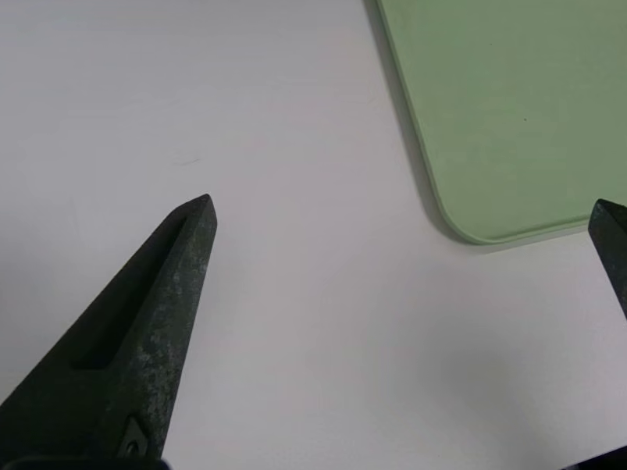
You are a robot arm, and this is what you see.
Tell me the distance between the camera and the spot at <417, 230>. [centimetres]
32.2
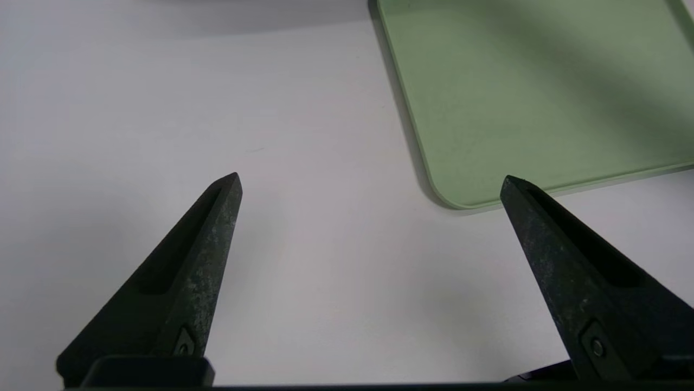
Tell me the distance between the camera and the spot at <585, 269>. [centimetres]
8.5
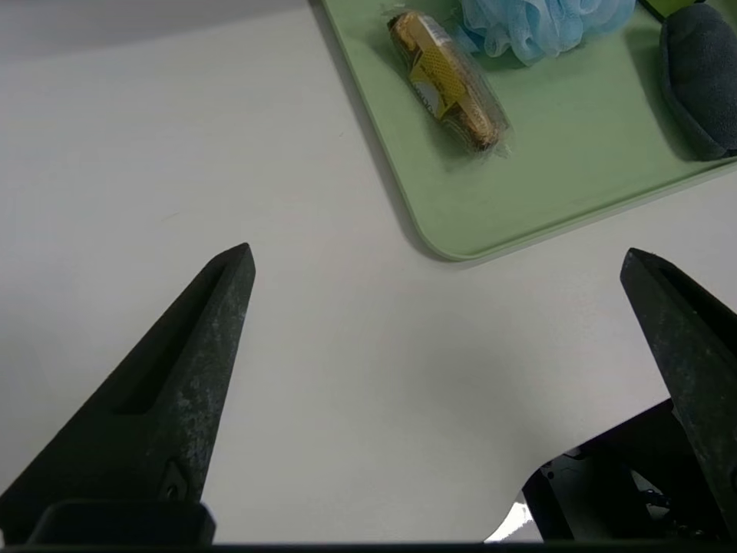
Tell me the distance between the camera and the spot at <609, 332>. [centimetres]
34.6
